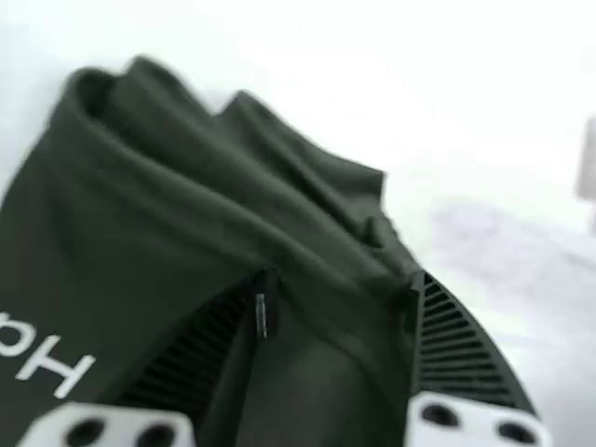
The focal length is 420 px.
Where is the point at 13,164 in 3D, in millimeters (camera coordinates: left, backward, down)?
(102, -152, -21)

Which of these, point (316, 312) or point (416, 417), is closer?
point (416, 417)

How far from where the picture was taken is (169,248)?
0.136m

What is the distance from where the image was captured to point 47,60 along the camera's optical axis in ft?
0.469

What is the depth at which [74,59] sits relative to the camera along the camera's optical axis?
0.143 m

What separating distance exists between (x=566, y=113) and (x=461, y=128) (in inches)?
1.36

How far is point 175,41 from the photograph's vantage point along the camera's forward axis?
0.141m

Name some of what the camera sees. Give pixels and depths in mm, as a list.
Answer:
- black shirt (187,206): 132 mm

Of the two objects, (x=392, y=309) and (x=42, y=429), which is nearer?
(x=42, y=429)

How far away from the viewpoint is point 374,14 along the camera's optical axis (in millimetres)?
136

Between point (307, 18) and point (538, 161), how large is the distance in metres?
0.092

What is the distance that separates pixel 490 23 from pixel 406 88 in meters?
0.032

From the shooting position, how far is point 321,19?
13.7 centimetres

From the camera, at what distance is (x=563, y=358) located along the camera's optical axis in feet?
0.534

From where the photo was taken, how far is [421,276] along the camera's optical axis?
0.408ft

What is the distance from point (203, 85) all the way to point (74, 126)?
43mm

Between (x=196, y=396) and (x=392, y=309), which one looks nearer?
(x=196, y=396)

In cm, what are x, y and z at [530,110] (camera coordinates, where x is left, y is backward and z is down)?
(-7.8, -14.1, -3.8)
